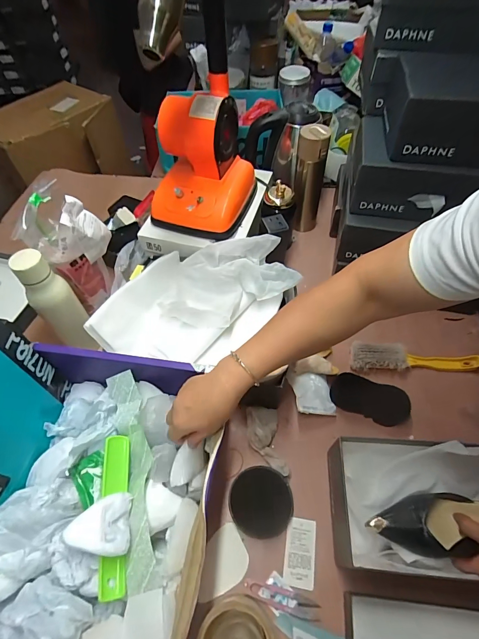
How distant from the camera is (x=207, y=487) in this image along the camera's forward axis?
406mm

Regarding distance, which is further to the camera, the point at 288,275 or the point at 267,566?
the point at 288,275

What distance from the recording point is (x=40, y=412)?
0.524m

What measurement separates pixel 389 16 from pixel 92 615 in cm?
93.7

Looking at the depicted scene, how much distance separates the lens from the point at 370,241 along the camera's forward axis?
62.1cm

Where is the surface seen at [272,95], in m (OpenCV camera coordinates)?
(0.100, -0.667, 1.014)

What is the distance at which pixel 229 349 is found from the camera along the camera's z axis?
2.111 ft

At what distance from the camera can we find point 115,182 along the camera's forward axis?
1052mm

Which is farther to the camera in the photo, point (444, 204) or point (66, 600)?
point (444, 204)

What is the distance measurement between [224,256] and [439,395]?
46.7 centimetres

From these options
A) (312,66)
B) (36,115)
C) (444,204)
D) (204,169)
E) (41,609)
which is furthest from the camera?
(36,115)

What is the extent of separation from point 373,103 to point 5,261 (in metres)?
0.861

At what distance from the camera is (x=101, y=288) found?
68.9 centimetres

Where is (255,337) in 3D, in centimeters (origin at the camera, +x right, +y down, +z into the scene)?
(2.0, 2.2, 42.5)

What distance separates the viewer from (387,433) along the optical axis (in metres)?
0.582

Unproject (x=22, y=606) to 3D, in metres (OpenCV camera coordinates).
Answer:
(-0.242, 0.321, 0.381)

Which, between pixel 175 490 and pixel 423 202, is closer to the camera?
pixel 175 490

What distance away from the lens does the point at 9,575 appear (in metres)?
0.417

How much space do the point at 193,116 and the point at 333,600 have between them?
2.560 ft

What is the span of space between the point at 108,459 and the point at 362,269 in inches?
16.73

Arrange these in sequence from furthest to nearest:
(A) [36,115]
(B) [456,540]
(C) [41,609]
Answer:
(A) [36,115] → (B) [456,540] → (C) [41,609]

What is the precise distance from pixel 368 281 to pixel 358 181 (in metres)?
0.253

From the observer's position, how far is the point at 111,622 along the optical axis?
0.397 metres
